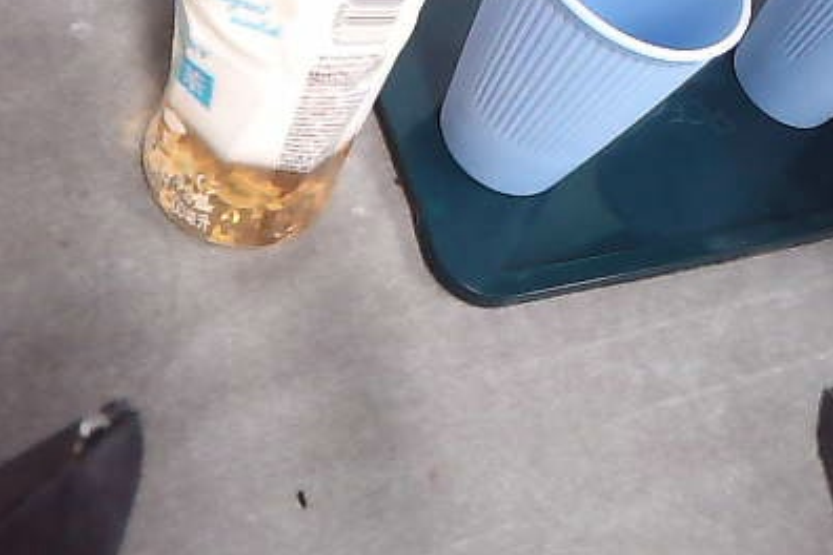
<question>How far must you still advance to be level with the tray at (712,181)? Answer in mm.</question>
<answer>about 308 millimeters</answer>
<question>Looking at the image, how far left or right of the fingertips is the tray? Answer in mm.</question>
<answer>right 105 millimeters</answer>
